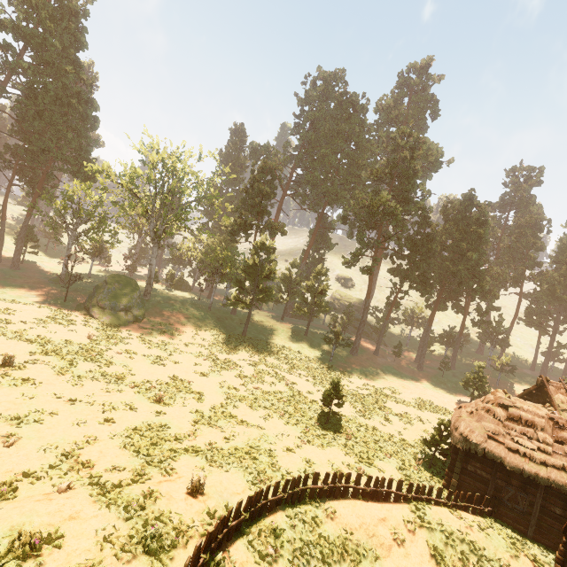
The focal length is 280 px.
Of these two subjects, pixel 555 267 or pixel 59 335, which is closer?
pixel 59 335

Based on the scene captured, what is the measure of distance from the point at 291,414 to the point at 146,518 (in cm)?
1393

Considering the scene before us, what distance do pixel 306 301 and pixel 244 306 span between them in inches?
500

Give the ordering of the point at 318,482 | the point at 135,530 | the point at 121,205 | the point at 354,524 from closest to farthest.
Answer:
the point at 135,530 → the point at 354,524 → the point at 318,482 → the point at 121,205

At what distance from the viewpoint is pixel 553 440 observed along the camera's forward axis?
1599cm

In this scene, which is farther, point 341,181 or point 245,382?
point 341,181

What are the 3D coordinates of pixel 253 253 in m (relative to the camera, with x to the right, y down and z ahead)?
(-4.07, -4.07, 38.91)

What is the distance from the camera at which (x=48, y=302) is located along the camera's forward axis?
107ft

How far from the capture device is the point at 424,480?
17312mm

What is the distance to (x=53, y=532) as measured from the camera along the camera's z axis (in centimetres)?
759

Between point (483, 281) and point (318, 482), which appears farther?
point (483, 281)

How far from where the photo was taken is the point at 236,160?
65750 millimetres

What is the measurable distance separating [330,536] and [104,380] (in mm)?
16201

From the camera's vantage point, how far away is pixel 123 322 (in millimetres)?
32375

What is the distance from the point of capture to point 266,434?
59.1 ft

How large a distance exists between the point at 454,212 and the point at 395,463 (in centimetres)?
4258

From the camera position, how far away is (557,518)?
1488cm

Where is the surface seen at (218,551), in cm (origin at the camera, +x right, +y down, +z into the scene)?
(-205, 842, 891)

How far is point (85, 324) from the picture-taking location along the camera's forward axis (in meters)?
27.8

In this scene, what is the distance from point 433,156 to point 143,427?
57671mm

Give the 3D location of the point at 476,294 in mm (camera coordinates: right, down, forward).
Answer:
(30097, 1730, 44281)

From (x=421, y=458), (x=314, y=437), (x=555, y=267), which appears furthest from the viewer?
(x=555, y=267)

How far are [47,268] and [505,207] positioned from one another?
90.8 metres
